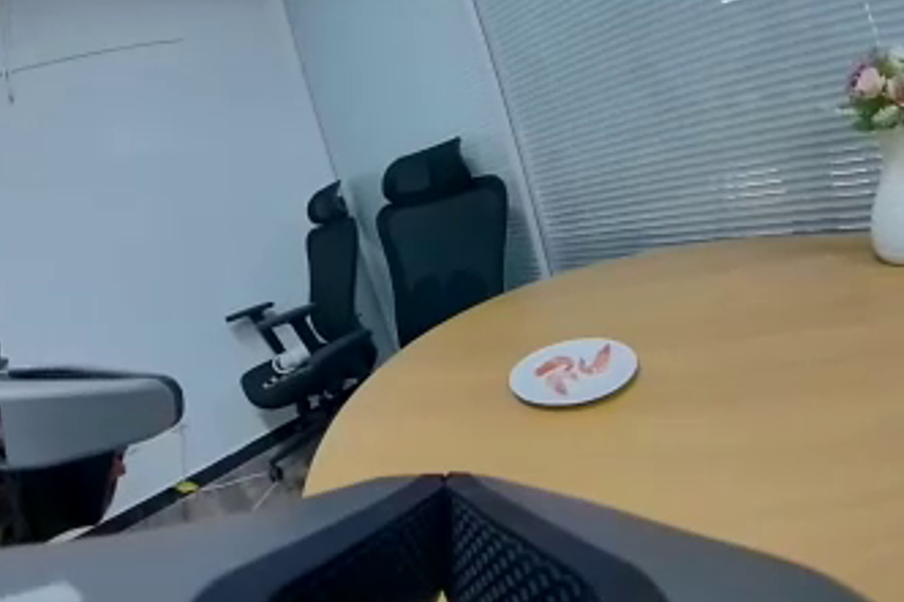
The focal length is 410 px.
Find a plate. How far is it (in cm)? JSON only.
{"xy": [570, 377], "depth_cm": 46.3}
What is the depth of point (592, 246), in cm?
109.8
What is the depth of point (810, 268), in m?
0.52
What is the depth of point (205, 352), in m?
1.74
